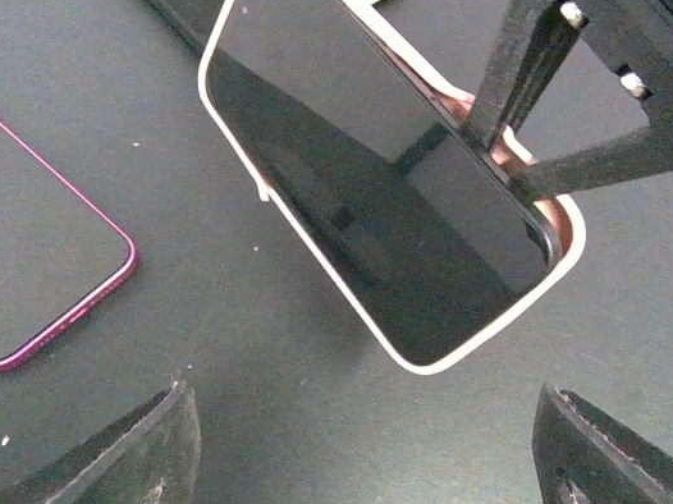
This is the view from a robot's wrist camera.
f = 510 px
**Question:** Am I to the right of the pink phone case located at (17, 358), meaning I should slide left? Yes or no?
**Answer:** Yes

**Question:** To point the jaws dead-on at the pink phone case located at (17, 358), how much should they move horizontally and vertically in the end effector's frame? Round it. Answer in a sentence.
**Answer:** You'd move 13 cm to the left and 5 cm down.

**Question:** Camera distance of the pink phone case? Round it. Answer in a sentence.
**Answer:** The depth is 18 cm.

